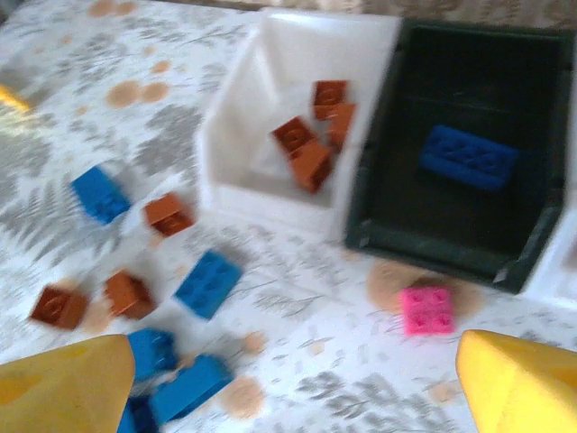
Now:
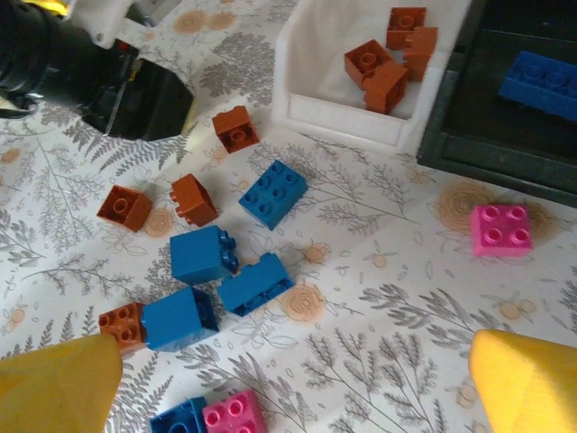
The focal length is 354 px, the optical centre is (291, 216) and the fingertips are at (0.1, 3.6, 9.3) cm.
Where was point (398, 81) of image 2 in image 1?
[322, 161]
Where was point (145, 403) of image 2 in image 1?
out of view
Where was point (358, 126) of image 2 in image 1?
[285, 213]
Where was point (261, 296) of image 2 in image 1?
[200, 397]
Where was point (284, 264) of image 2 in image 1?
[223, 357]
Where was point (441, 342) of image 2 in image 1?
[378, 431]
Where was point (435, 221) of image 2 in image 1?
[366, 302]
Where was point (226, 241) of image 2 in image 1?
[161, 341]
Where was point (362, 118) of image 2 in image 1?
[288, 206]
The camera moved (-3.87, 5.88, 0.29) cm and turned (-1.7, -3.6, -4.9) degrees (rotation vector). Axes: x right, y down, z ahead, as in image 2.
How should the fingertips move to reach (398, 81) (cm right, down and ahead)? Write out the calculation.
Same point in image 1: (322, 161)
Lens distortion: small
With the camera's turn undone = (322, 161) rotated by (1.7, 3.6, 4.9) degrees = (350, 154)
Disparity in y = 154 − 81 = 73 px
Pixels from centre = 154 − 216 = -62 px
Depth = (focal length × move down − pixels from centre × move ahead) / disparity = (354 × 5.88 − (-62) × 0.29) / 73 = (2081.52 − (-17.98)) / 73 = 2099.5 / 73 = 28.8 cm
Right of the camera ≈ 8.8 cm
Down from the camera ≈ -11.1 cm
Offset = (right, down, depth) − fingertips = (8.8, -11.1, 28.8) − (0.1, 3.6, 9.3) = (8.7, -14.7, 19.5) cm
Between the fingers? no
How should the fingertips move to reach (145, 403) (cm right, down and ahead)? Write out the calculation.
Same point in image 1: out of view, so can't triangulate
Depth by eye ≈ 25.3 cm
Right of the camera ≈ -10.6 cm
Down from the camera ≈ 13.6 cm
Offset = (right, down, depth) − fingertips = (-10.6, 13.6, 25.3) − (0.1, 3.6, 9.3) = (-10.7, 10.0, 16.0) cm
Between the fingers? no
